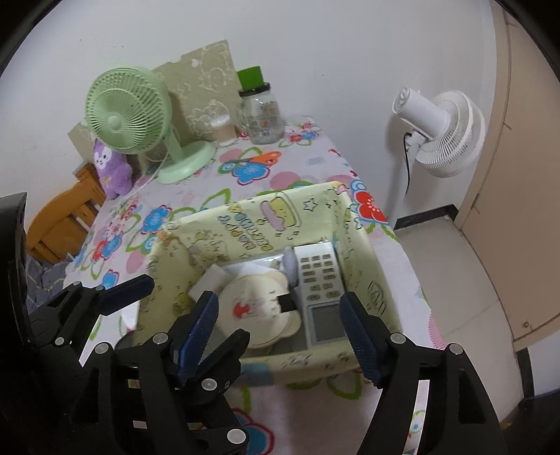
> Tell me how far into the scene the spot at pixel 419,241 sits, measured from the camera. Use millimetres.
1001 mm.
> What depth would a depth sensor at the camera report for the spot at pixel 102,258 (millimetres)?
362 mm.
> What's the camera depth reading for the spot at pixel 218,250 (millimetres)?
236 mm.
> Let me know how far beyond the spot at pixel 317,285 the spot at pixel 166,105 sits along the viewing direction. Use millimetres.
99 mm.
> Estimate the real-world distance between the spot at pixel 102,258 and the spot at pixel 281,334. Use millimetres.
438 mm.
